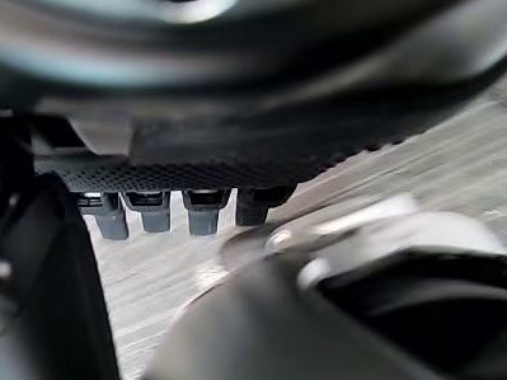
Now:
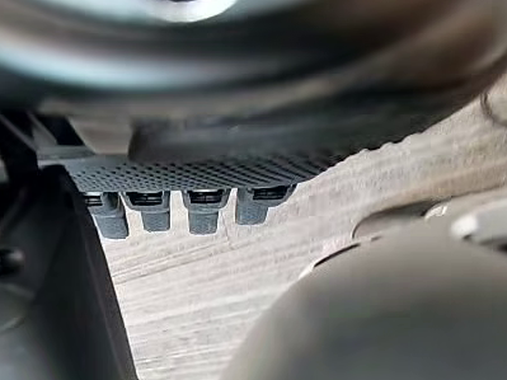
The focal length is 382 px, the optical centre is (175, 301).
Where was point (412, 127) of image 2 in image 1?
on the gripper
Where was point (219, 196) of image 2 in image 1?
on the gripper
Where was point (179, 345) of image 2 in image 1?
hidden
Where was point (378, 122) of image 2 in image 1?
on the gripper
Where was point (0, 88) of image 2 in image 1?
on the gripper
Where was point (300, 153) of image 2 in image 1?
on the gripper
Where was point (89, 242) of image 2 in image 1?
on the gripper
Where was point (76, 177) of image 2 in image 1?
on the gripper
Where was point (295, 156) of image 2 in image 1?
on the gripper
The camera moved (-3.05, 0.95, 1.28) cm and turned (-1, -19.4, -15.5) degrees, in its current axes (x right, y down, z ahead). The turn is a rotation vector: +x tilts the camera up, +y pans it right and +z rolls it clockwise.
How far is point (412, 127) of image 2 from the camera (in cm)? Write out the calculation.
In image 1: it moves with the camera, so can't triangulate
Estimated depth ~ 6.1 cm
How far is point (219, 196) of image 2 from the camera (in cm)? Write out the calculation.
In image 1: it moves with the camera, so can't triangulate
Estimated depth ~ 12.8 cm
